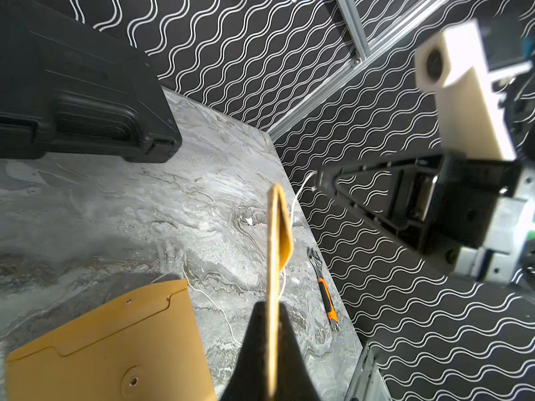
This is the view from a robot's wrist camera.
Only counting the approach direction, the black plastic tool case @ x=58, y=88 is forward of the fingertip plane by 19.5 cm.
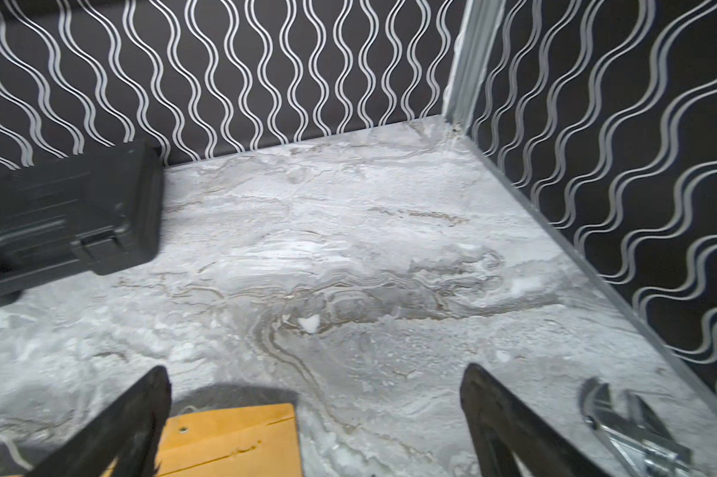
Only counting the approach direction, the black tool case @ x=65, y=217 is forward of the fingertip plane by 24.4 cm.
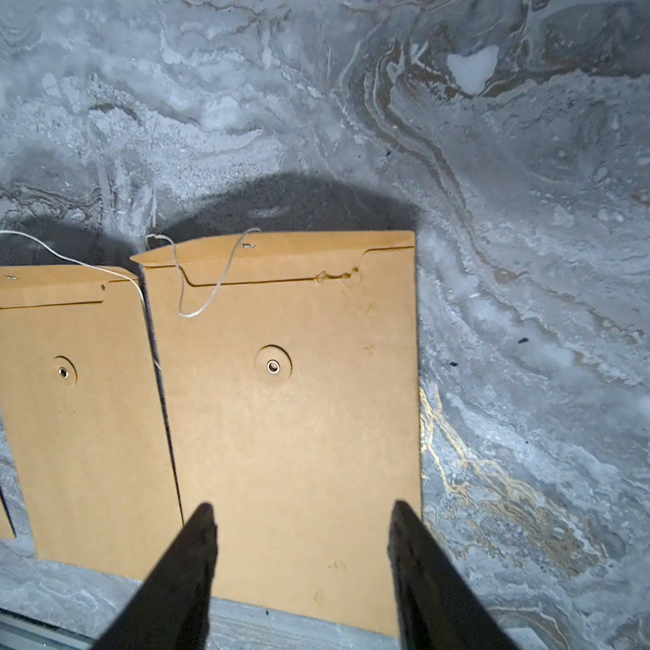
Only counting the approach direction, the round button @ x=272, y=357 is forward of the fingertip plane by 13.2 cm.
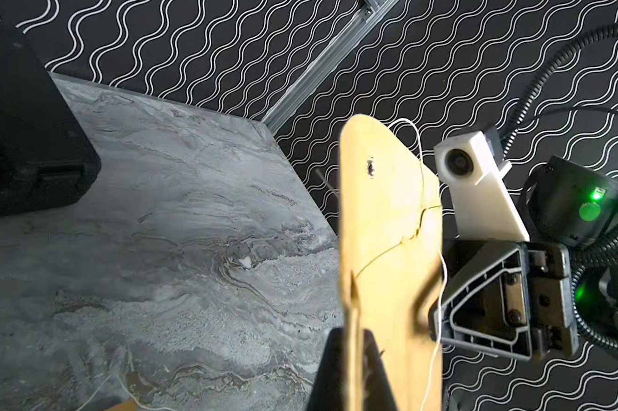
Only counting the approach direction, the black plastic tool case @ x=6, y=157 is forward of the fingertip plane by 16.1 cm.
